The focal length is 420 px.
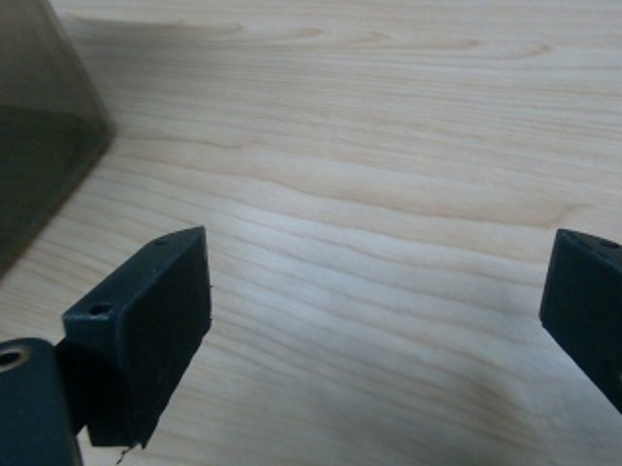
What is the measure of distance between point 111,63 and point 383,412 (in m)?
0.240

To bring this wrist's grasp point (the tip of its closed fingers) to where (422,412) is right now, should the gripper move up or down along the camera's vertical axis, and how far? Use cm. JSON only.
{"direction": "down", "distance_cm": 4.0}

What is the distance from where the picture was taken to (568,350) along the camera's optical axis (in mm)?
86

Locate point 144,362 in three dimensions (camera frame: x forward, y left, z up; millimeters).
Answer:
(71, 27, -21)

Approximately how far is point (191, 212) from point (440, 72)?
5.14 inches

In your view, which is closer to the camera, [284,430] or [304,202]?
[284,430]

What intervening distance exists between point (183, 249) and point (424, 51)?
17.5cm

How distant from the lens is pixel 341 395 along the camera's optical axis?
0.119m

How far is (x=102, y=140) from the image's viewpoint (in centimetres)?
20.6

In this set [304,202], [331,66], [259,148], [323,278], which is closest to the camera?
[323,278]

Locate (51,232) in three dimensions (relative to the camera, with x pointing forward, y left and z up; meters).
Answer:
(0.176, 0.105, 0.000)

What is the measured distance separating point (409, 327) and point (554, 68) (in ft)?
0.471

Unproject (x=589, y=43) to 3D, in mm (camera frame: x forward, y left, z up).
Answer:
(191, -132, 90)

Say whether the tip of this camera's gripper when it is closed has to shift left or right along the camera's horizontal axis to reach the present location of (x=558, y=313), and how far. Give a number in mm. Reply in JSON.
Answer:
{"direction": "right", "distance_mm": 39}

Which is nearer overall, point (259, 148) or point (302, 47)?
point (259, 148)

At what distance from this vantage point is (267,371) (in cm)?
12.6

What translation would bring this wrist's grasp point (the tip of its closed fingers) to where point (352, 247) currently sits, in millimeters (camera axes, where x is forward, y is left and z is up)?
(35, 0, 3)

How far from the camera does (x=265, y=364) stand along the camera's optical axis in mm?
128

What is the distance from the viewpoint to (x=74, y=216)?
179 millimetres

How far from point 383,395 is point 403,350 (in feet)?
0.046

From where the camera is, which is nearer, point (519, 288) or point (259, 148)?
point (519, 288)

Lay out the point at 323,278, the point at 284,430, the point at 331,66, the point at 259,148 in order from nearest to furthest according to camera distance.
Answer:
the point at 284,430, the point at 323,278, the point at 259,148, the point at 331,66

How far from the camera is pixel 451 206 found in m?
0.150

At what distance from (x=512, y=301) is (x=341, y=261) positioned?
0.056 metres

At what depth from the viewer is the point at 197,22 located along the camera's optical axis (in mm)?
261

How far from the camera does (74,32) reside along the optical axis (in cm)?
27.9

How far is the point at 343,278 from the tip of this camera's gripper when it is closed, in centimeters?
3.0
